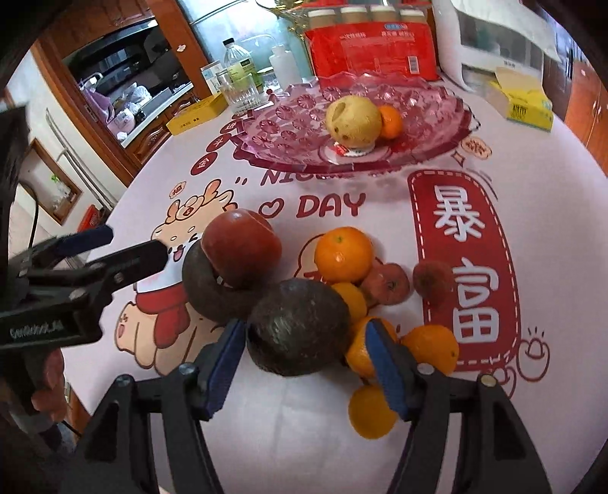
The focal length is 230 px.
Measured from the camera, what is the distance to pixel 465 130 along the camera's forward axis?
0.475 feet

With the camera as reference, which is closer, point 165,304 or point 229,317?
point 229,317

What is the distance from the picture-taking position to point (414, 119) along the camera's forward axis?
24.1 centimetres

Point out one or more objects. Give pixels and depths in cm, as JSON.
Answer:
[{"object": "dark avocado", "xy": [298, 327], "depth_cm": 10.9}, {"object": "yellow pear", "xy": [353, 122], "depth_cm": 21.3}, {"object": "small orange", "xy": [390, 121], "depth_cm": 22.6}]

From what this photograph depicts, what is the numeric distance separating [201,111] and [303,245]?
0.55 m

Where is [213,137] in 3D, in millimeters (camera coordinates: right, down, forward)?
(-197, -269, 423)

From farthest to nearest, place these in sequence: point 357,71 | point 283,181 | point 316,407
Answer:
point 357,71
point 283,181
point 316,407

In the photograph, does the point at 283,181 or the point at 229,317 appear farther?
the point at 283,181

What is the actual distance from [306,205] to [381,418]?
205 mm

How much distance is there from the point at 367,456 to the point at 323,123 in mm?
391

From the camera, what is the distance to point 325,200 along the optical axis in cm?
23.5

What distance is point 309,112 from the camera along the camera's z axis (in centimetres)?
29.9

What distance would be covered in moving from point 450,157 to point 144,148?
1.59 meters

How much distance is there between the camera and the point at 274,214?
0.805ft

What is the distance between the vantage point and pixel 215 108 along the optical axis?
1.611 ft

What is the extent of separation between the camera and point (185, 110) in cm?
53.0

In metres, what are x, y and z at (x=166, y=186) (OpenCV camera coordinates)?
(-0.267, -0.145, 0.373)

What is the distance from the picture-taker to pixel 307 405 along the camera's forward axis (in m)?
0.14
